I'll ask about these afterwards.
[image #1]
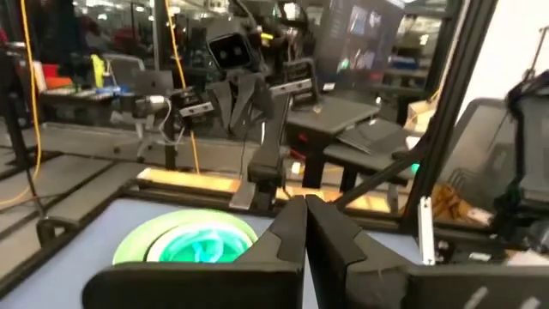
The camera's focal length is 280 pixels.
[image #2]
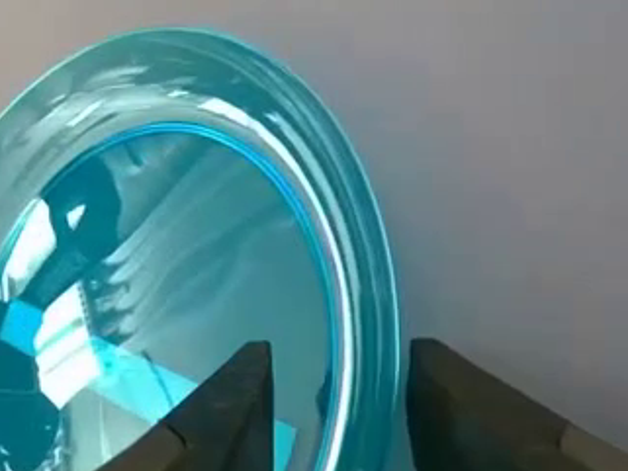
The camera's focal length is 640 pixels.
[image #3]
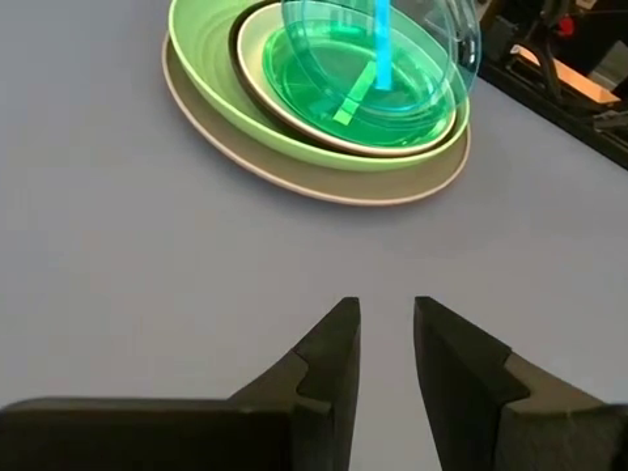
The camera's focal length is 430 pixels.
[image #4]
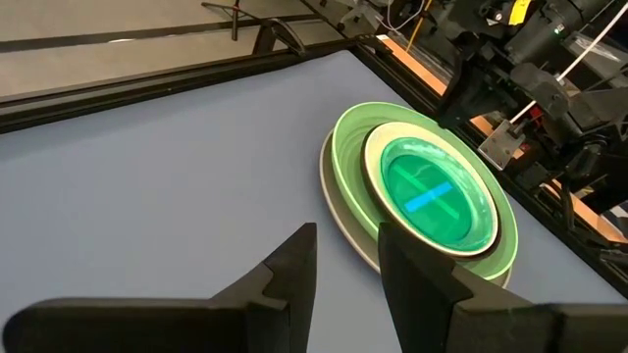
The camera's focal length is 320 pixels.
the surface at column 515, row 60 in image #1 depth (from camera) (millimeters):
2506
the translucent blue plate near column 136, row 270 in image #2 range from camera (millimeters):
155
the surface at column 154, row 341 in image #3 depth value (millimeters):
225
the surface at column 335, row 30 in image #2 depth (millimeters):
139
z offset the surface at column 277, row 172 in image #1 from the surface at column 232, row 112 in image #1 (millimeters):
324
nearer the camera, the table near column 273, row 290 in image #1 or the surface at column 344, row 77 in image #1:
table near column 273, row 290 in image #1
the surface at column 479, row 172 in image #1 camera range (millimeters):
1106
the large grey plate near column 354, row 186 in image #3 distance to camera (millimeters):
301
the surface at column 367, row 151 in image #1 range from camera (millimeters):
980
